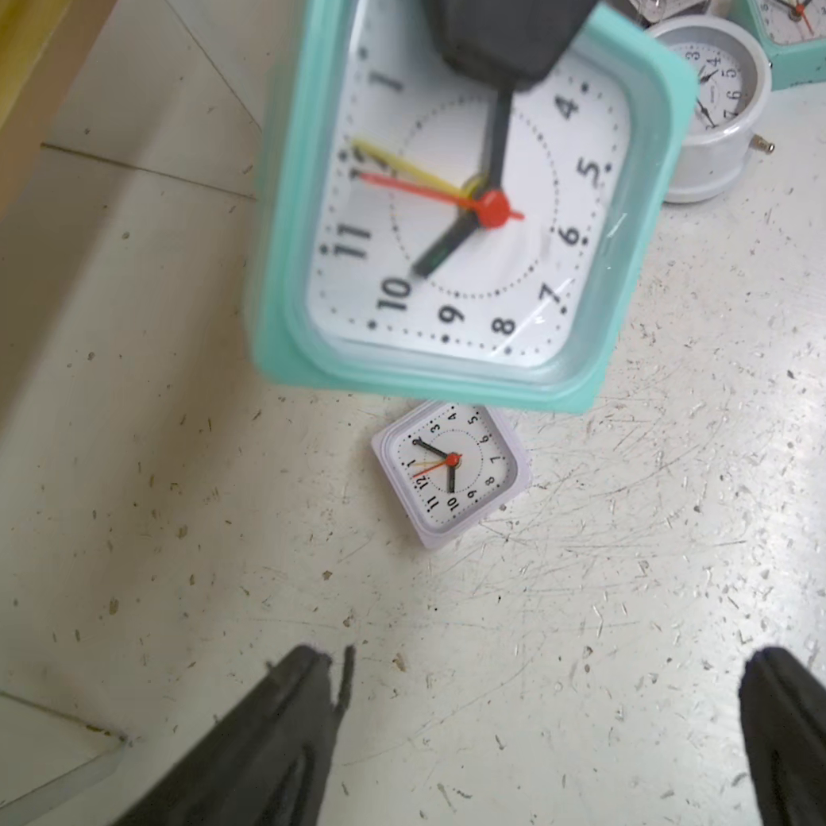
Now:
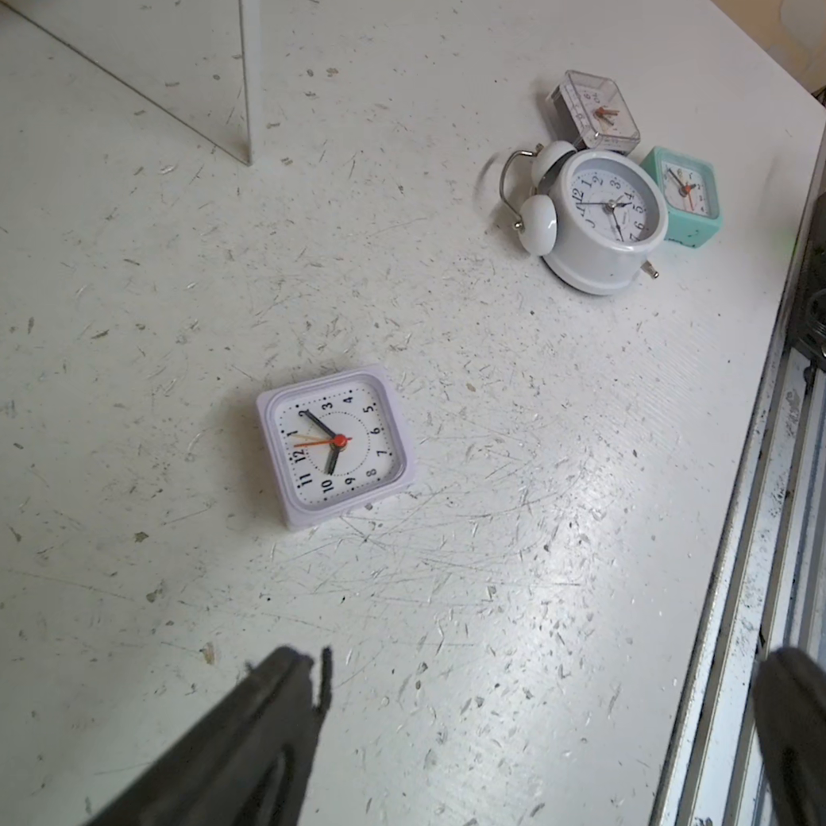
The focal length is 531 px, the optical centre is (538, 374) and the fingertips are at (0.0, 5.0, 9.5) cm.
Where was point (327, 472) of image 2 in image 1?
[449, 490]
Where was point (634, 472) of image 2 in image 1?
[795, 397]
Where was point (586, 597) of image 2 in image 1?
[756, 554]
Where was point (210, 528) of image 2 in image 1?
[375, 557]
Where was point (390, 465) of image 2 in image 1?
[506, 468]
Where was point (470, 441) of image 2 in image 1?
[588, 415]
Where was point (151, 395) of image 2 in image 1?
[304, 455]
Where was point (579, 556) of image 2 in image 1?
[739, 510]
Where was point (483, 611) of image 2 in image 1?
[638, 587]
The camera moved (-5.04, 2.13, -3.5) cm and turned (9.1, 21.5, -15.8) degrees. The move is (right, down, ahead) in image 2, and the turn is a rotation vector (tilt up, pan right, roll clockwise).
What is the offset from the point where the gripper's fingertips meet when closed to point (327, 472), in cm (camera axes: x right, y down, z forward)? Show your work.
Same point in image 1: (449, 490)
Lens distortion: small
Corrected for the turn = (449, 490) rotated by (-9.1, -21.5, 15.8) degrees = (159, 543)
Disparity in x = 159 - 327 = -168 px
Pixels from centre = 159 - 538 = -379 px
Depth = (focal length · move right - pixels from centre · move ahead) / disparity = (531 · (-5.04) - (-379) · (-3.5)) / (-168) = (-2676.24 - 1326.5) / (-168) = -4002.74 / (-168) = 23.8 cm
Right of the camera ≈ -9.5 cm
Down from the camera ≈ 4.1 cm
From the fingertips = (right, down, depth) - fingertips = (-9.5, 4.1, 23.8) - (0.0, 5.0, 9.5) = (-9.5, -0.9, 14.3) cm
Would the fingertips close on that exact spot? no
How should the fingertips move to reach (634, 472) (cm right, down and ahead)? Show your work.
Same point in image 1: (795, 397)
Lens distortion: small
Corrected for the turn = (795, 397) rotated by (-9.1, -21.5, 15.8) degrees = (558, 515)
Disparity in x = 558 - 634 = -76 px
Pixels from centre = 558 - 538 = 20 px
Depth = (focal length · move right - pixels from centre · move ahead) / disparity = (531 · (-5.04) - 20 · (-3.5)) / (-76) = (-2676.24 - (-70)) / (-76) = -2606.24 / (-76) = 34.3 cm
Right of the camera ≈ 6.2 cm
Down from the camera ≈ 6.0 cm
From the fingertips = (right, down, depth) - fingertips = (6.2, 6.0, 34.3) - (0.0, 5.0, 9.5) = (6.2, 1.0, 24.8) cm
Would the fingertips close on that exact spot? no
